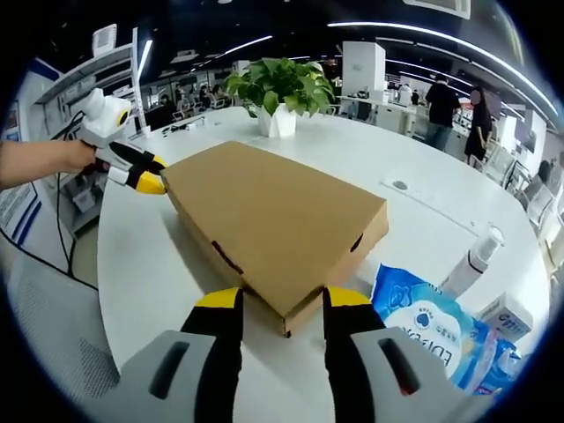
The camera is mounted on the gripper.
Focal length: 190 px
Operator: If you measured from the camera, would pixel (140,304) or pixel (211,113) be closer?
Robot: pixel (140,304)
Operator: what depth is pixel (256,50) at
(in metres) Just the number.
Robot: 4.45
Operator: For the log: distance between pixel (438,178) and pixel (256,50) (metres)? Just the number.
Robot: 6.65
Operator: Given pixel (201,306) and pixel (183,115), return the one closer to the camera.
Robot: pixel (201,306)
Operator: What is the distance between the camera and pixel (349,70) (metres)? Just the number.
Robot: 3.97
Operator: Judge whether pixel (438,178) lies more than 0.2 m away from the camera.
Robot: Yes
